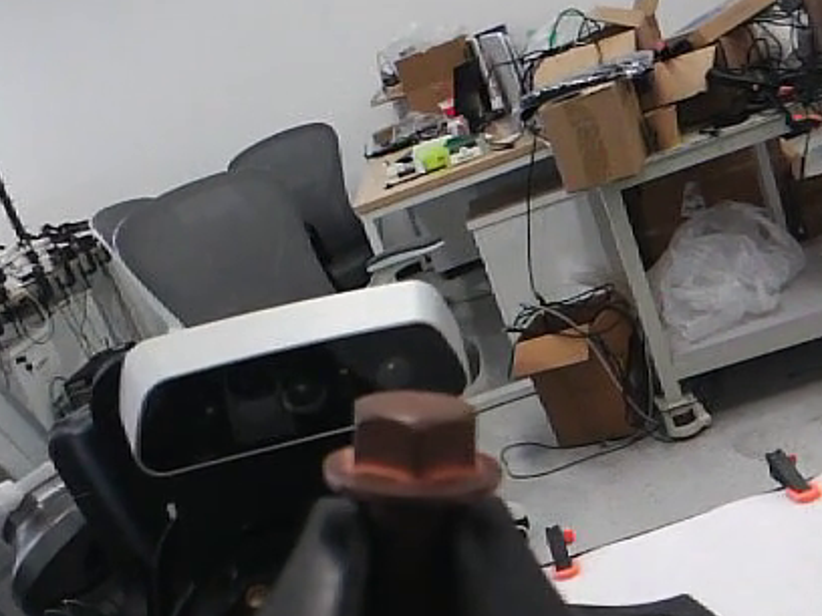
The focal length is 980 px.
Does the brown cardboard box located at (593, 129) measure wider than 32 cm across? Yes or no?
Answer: No
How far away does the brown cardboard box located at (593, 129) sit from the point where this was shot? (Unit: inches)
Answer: Looks like 81.4 in.
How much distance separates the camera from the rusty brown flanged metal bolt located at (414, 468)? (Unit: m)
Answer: The camera is 0.105 m from the rusty brown flanged metal bolt located at (414, 468).
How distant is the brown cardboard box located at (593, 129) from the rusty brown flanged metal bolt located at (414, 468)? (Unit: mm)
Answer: 2038 mm
